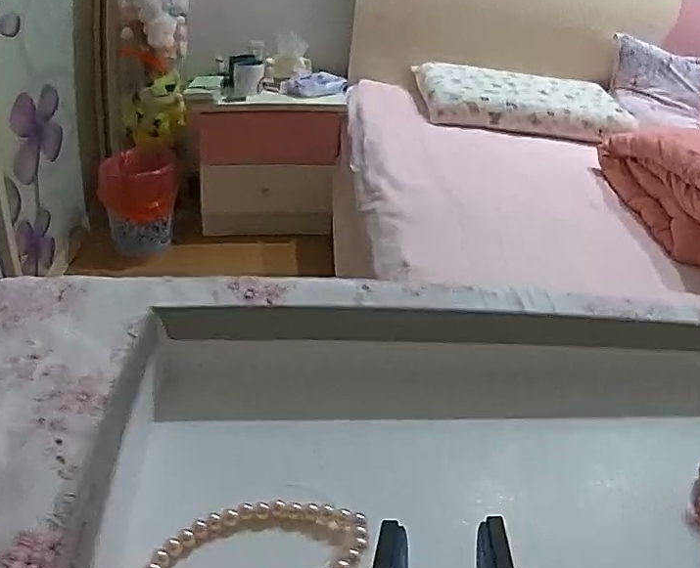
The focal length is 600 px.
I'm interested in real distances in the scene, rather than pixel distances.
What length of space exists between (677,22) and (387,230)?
167.0 centimetres

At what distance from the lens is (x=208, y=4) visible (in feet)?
6.256

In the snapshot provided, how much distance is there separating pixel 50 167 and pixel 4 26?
509 millimetres

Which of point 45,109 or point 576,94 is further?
point 576,94

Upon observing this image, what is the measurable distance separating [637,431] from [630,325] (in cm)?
4.6

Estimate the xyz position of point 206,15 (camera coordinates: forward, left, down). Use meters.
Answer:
(1.925, 0.520, -0.945)

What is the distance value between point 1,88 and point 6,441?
1.425 meters

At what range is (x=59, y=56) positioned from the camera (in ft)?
5.264

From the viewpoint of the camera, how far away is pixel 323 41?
2.004m

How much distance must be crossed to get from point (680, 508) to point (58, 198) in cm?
190.2

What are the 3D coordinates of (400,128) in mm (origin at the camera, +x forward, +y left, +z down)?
(1606, -128, -425)

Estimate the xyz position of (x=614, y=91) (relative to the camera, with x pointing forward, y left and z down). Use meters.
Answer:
(1.949, -0.908, -0.726)

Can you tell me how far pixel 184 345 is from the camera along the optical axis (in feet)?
0.734

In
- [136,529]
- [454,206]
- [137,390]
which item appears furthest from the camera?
[454,206]

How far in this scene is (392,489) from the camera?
0.633ft

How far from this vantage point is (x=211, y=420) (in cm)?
21.7

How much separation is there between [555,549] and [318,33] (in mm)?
2065

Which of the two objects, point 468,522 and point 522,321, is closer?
point 468,522

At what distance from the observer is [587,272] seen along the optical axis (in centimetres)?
101.5

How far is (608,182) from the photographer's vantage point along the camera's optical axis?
4.672 ft

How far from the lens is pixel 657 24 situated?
191.1 centimetres

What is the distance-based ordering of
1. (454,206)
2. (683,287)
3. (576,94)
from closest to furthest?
(683,287)
(454,206)
(576,94)
